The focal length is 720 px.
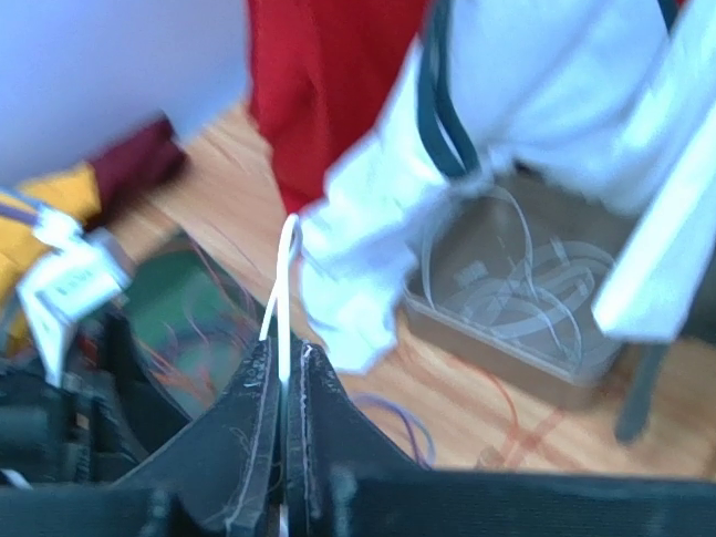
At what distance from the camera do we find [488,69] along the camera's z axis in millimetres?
549

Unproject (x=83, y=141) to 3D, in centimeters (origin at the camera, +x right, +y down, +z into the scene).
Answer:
(-33.8, -15.7, 84.7)

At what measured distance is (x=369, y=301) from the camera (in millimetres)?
677

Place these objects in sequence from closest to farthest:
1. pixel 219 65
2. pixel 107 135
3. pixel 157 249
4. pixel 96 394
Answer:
1. pixel 96 394
2. pixel 157 249
3. pixel 107 135
4. pixel 219 65

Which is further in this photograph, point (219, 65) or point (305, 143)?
point (219, 65)

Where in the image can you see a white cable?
(283, 295)

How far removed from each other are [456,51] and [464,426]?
1.010 feet

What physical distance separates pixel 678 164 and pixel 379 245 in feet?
1.03

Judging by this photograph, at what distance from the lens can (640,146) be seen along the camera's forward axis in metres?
0.51

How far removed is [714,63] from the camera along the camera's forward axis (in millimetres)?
421

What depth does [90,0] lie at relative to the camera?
0.78 meters

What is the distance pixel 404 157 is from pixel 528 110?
0.17 metres

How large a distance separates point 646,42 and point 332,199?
0.995 ft

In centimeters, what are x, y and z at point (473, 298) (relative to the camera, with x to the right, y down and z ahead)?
(10.8, 2.9, 70.0)

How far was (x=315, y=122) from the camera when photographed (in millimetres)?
631

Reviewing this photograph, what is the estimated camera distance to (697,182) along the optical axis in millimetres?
364

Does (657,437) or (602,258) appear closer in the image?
(657,437)

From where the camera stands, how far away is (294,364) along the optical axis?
0.12 metres
